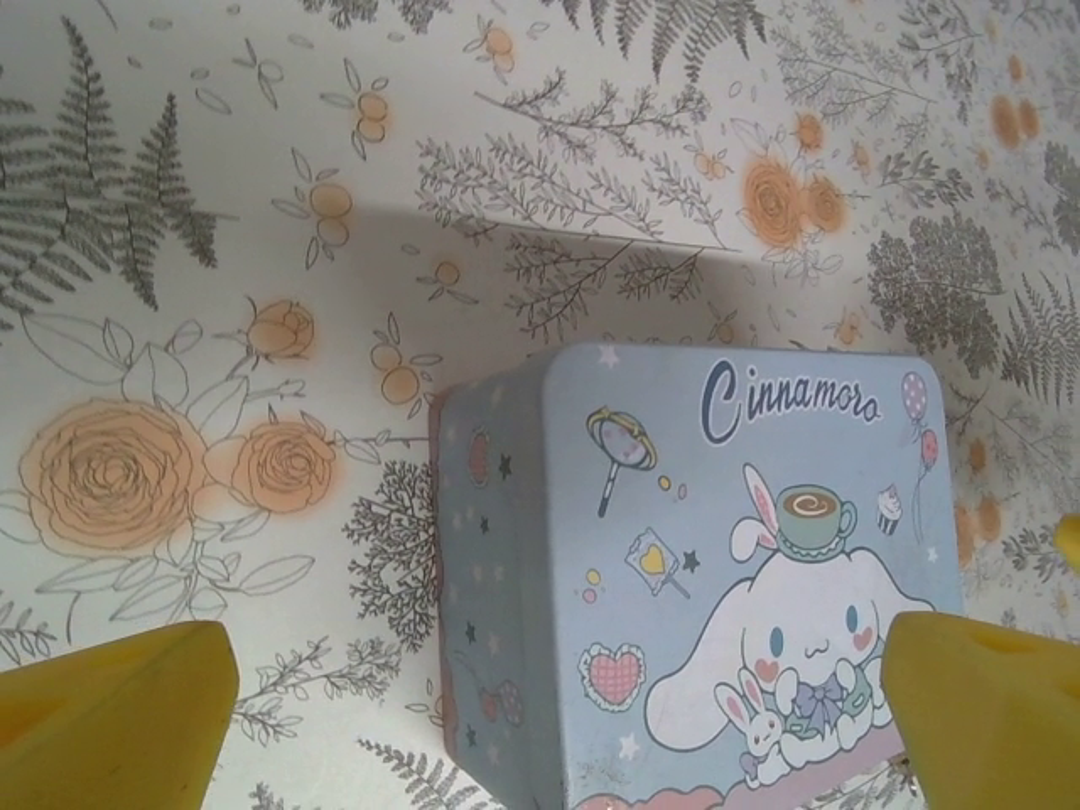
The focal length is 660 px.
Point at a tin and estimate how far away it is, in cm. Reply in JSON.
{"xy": [743, 576], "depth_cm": 17.7}
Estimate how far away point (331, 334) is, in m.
0.200
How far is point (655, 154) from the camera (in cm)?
27.9
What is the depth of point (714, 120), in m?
0.302
